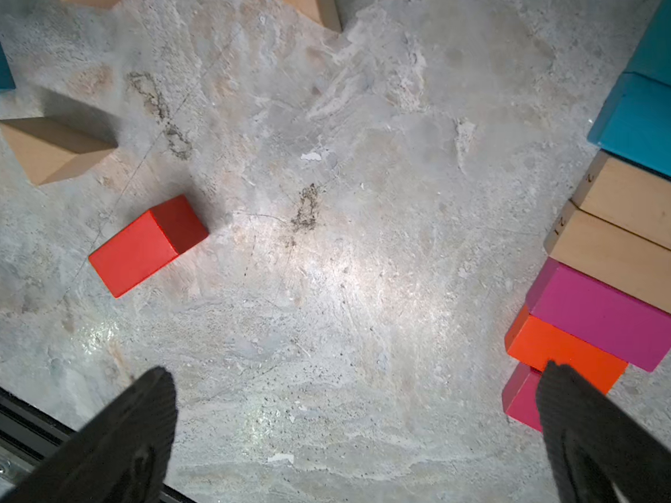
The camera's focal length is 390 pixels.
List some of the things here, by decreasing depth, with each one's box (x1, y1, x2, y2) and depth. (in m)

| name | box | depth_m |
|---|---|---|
| red wooden block | [89, 195, 209, 298] | 0.216 |
| magenta wooden block | [502, 363, 542, 432] | 0.201 |
| orange wooden block | [504, 306, 628, 394] | 0.194 |

